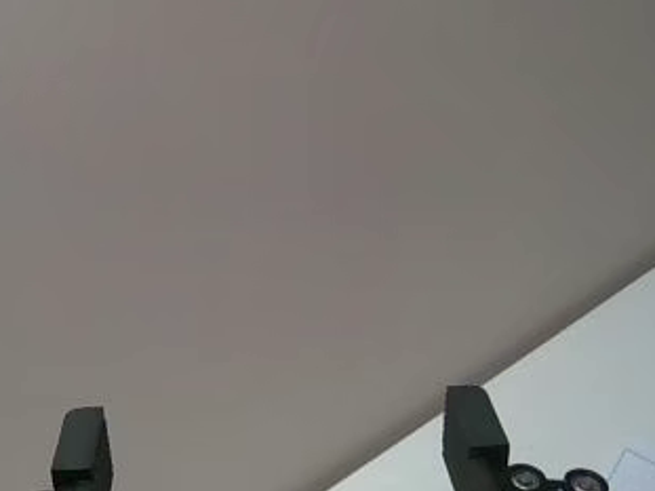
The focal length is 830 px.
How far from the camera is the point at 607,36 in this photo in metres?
0.474

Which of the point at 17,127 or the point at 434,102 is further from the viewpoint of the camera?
the point at 434,102

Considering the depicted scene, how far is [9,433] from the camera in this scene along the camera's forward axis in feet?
1.076

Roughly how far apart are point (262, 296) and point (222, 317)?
21 mm

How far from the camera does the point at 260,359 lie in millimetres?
387

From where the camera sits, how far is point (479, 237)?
1.479ft

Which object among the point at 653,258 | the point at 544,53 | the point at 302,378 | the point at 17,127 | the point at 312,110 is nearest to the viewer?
the point at 17,127

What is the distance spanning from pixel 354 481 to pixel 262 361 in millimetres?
79

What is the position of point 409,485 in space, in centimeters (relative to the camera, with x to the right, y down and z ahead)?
(3.7, 11.0, 40.7)

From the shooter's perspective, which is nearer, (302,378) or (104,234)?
(104,234)

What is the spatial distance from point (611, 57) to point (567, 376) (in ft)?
0.584

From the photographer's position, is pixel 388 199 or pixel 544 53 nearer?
pixel 388 199

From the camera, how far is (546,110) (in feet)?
1.504

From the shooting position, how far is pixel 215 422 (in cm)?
38.2

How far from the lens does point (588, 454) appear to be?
404 millimetres

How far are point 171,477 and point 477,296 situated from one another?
18.7 centimetres

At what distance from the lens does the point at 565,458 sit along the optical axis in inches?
15.93

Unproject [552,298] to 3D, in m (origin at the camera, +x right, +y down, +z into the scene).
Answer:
(0.127, 0.029, 0.496)

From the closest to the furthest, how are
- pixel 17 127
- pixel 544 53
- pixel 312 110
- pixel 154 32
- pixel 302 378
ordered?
pixel 17 127 → pixel 154 32 → pixel 312 110 → pixel 302 378 → pixel 544 53

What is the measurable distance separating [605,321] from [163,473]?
26.2cm

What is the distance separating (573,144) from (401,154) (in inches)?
4.86

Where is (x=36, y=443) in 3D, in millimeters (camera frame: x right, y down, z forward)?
(-118, 80, 336)

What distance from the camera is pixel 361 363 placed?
42.4cm
